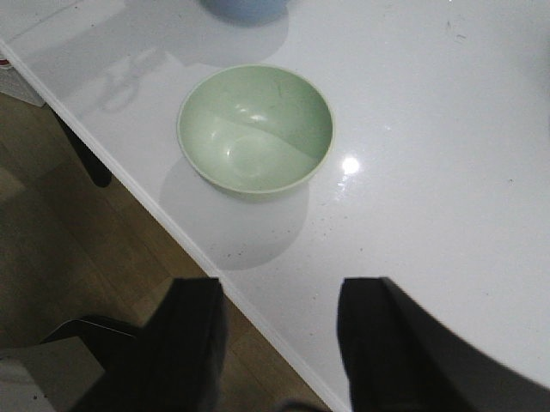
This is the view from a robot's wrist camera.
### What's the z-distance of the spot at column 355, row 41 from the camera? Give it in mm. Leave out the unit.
485

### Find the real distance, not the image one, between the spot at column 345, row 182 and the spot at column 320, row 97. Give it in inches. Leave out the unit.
3.3

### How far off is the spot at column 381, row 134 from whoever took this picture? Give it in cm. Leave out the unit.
42.8

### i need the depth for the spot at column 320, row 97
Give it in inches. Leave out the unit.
14.5

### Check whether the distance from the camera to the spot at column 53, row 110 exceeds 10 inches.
yep

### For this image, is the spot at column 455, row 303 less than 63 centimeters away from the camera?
yep

